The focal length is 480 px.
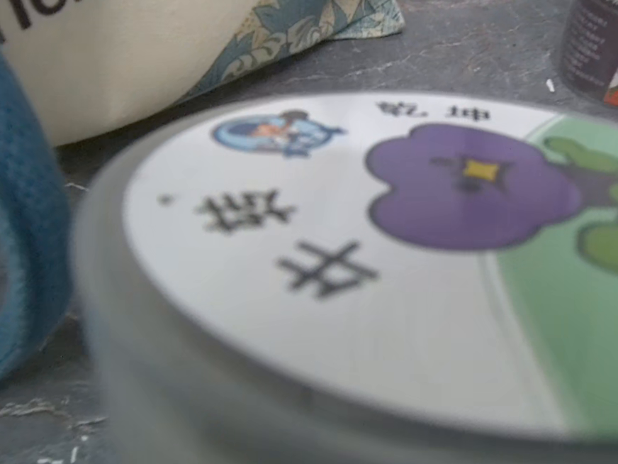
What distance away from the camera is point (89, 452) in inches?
5.75

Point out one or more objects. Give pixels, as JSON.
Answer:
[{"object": "purple-sticker jar", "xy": [484, 264]}]

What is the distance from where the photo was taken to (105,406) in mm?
152

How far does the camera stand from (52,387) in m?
0.159

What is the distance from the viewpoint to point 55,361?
0.535 ft

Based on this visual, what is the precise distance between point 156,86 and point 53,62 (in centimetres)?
3.5

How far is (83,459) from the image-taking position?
0.145 m

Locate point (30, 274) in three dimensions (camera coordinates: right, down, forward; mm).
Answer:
(-53, 8, 111)

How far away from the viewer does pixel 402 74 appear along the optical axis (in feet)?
0.737

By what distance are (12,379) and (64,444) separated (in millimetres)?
27

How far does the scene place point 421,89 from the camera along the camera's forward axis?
217mm

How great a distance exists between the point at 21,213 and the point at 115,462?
2.92 inches

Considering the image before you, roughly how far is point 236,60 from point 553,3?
7.30 inches

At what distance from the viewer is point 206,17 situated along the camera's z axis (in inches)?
6.81

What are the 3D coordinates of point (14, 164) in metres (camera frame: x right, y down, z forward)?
(-0.048, -0.011, 0.094)
